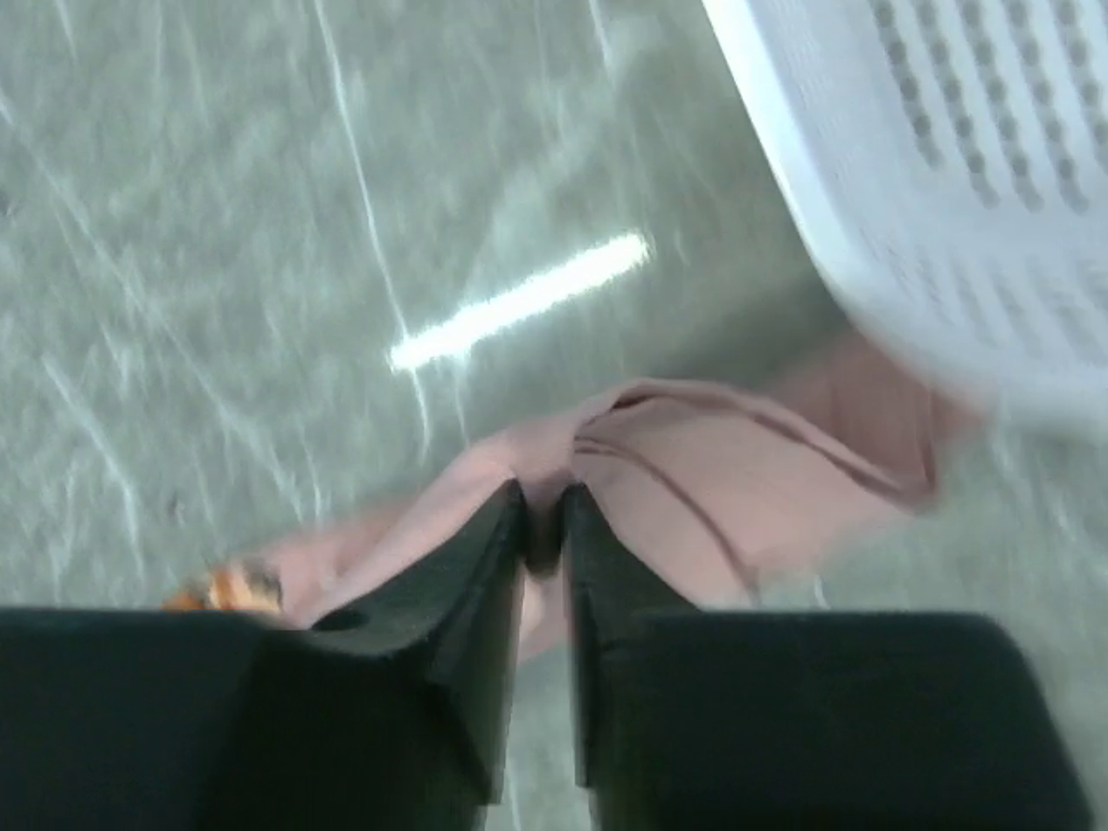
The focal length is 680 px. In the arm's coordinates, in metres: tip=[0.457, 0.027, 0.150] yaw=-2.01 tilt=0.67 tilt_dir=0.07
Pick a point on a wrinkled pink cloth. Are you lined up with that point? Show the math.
Wrinkled pink cloth: pixel (729, 489)
Going straight down, the gripper lands at: (543, 496)
Error right in the picture ≈ 0.024 m
Error up in the picture ≈ -0.044 m
Picture right, in the arm's axes = (cos(yaw), sin(yaw)) = (cos(-2.01), sin(-2.01)) = (-0.425, -0.905)
Picture up, in the arm's axes = (-sin(yaw), cos(yaw)) = (0.905, -0.425)
Move = error right × picture right + error up × picture up = 0.024 × (-0.425, -0.905) + (-0.044) × (0.905, -0.425) = (-0.050, -0.003) m
New position = tip + move = (0.457, 0.027) + (-0.050, -0.003) = (0.407, 0.024) m
Distance to move = √((-0.050)² + (-0.003)²) = 0.050 m
Lined up (within 0.02 m)? 0.050 ≥ 0.02, so no
